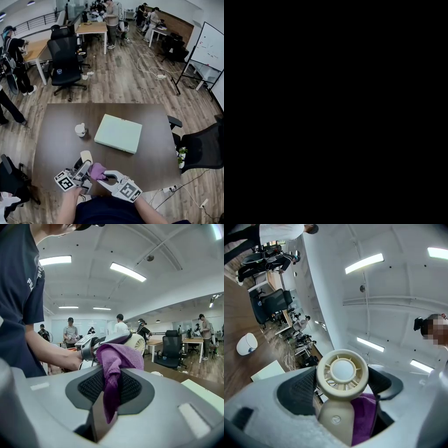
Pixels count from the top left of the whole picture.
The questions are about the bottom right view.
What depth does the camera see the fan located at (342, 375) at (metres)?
0.07 meters

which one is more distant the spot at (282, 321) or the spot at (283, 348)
The spot at (282, 321)

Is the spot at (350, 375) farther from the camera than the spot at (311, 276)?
No

